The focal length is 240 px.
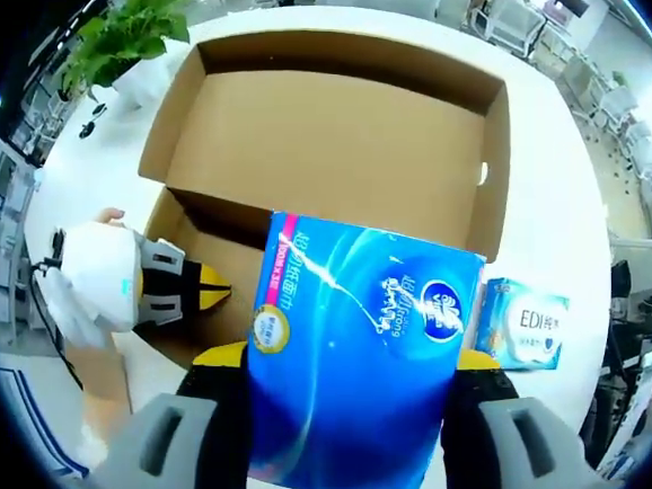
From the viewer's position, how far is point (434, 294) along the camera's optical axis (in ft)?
0.23

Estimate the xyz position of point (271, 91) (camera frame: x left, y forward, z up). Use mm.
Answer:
(53, 182, 140)

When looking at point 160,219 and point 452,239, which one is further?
point 160,219

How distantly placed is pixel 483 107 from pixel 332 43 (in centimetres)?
14.3

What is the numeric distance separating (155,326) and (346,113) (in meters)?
0.25

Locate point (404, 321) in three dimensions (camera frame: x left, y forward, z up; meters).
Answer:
(-0.025, 0.070, -0.025)

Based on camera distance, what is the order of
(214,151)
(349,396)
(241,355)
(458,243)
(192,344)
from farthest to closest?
(192,344) > (214,151) > (458,243) > (241,355) > (349,396)

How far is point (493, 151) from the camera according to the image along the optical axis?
14.2 cm

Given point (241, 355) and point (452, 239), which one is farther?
point (452, 239)

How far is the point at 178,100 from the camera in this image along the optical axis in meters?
0.18

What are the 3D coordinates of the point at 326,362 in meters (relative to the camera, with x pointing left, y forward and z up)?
(0.000, 0.072, -0.039)

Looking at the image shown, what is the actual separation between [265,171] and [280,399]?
0.546ft

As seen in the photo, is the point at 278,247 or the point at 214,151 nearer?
the point at 278,247

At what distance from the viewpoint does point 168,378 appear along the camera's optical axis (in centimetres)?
23.4

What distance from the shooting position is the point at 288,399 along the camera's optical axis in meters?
0.07

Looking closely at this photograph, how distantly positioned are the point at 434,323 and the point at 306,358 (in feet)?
0.14

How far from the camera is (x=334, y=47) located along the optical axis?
0.493 feet

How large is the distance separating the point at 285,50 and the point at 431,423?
0.28 m

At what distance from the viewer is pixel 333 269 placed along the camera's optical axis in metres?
0.08

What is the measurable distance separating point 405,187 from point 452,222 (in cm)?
4.7

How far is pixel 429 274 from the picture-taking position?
0.07m

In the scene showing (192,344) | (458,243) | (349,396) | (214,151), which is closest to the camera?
(349,396)

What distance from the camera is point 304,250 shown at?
79 millimetres
